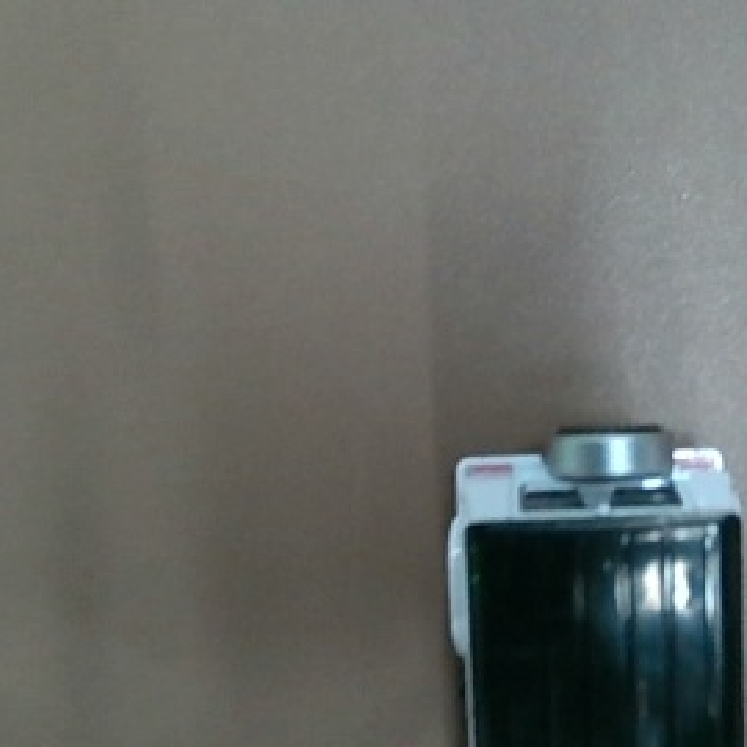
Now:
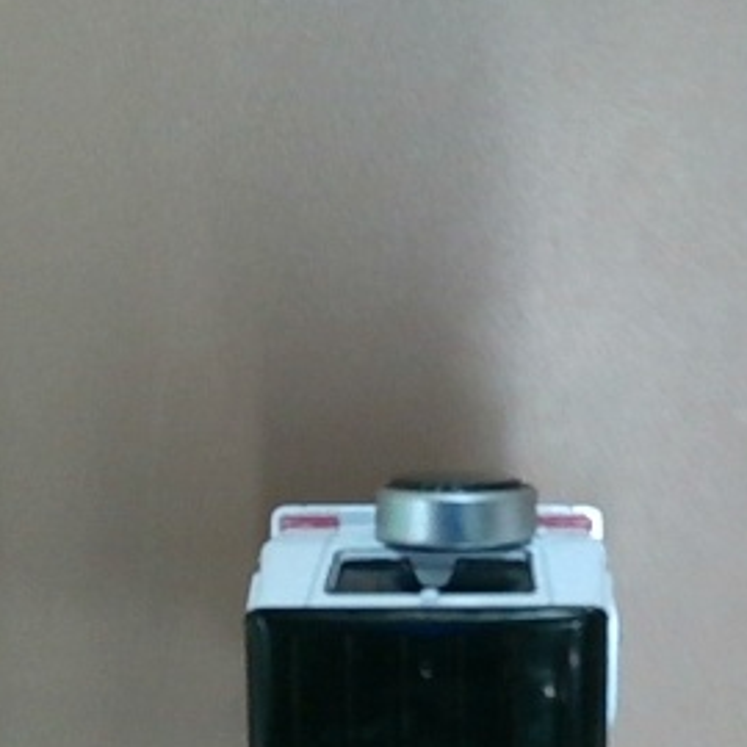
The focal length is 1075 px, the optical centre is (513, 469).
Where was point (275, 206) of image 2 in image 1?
[478, 260]
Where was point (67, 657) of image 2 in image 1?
[282, 728]
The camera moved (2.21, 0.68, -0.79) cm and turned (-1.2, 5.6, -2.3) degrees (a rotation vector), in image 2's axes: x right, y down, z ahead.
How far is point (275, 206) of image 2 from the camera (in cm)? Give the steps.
Same point in image 1: (478, 260)
Lens distortion: small
With the camera's turn undone = (478, 260) rotated by (1.2, -5.6, 2.3) degrees = (381, 231)
Disparity in x = 381 - 275 = 106 px
Pixels from centre = 381 - 513 = -132 px
Depth = (focal length · move right - pixels from centre · move ahead) / disparity = (1075 · 2.21 - (-132) · (-0.79)) / 106 = (2375.75 - 104.28) / 106 = 2271.47 / 106 = 21.4 cm
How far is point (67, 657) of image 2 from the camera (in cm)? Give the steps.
Same point in image 1: (282, 728)
Lens distortion: small
With the camera's turn undone = (282, 728) rotated by (1.2, -5.6, 2.3) degrees = (161, 699)
Disparity in x = 161 - 67 = 94 px
Pixels from centre = 161 - 513 = -352 px
Depth = (focal length · move right - pixels from centre · move ahead) / disparity = (1075 · 2.21 - (-352) · (-0.79)) / 94 = (2375.75 - 278.08) / 94 = 2097.67 / 94 = 22.3 cm
